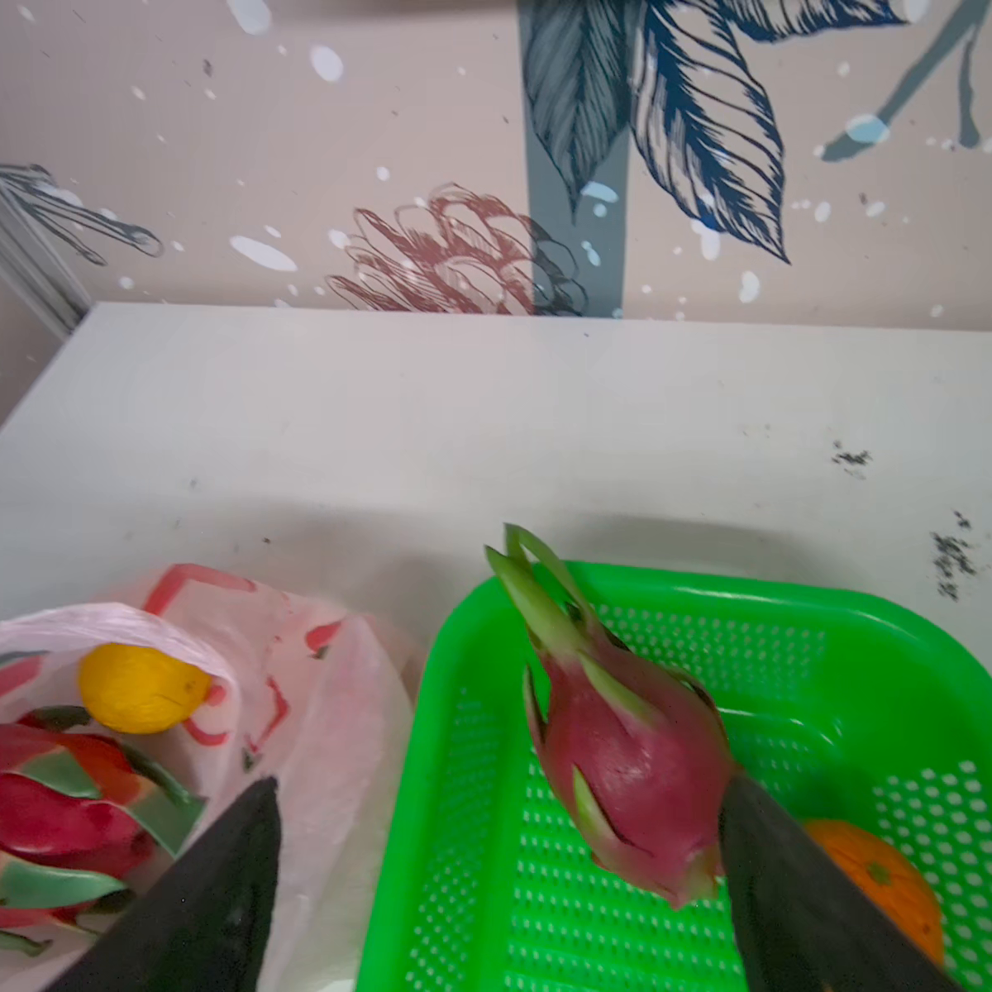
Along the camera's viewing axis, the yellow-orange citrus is 33.1 cm out.
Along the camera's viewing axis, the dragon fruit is 28.0 cm out.
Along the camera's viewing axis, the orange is 23.5 cm out.
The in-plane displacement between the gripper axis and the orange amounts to 16.4 cm to the right and 15.7 cm down.
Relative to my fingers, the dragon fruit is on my left.
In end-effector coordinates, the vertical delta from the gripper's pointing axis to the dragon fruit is 17.9 cm down.
